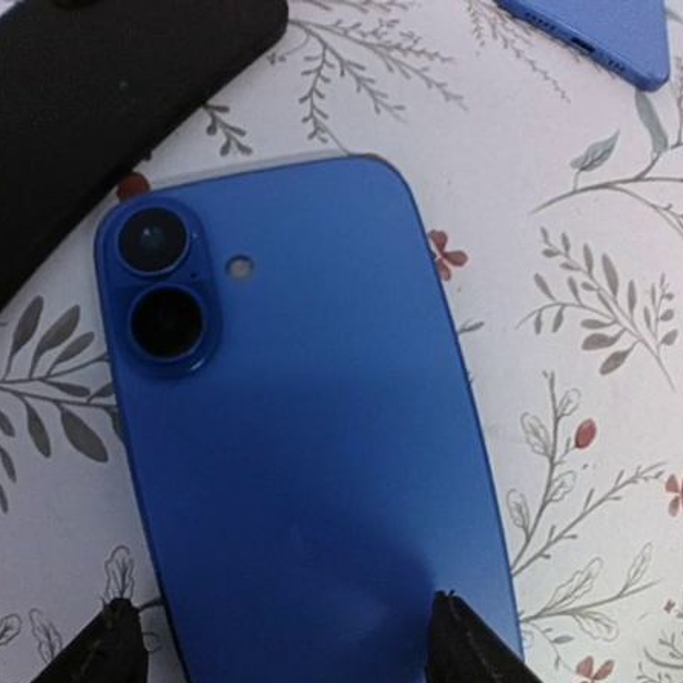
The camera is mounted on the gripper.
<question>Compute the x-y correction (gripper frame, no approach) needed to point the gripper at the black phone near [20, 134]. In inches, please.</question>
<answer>Move 2.5 inches to the left and 3.5 inches up.</answer>
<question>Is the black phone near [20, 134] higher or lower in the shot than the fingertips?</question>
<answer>The black phone near [20, 134] is higher in the shot.</answer>
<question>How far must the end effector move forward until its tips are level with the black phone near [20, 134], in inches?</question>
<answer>2.3 inches in the pointing direction.</answer>
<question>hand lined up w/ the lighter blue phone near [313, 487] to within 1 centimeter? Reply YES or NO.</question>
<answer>NO</answer>
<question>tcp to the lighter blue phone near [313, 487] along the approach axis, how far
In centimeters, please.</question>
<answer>Around 1.7 centimeters forward.</answer>
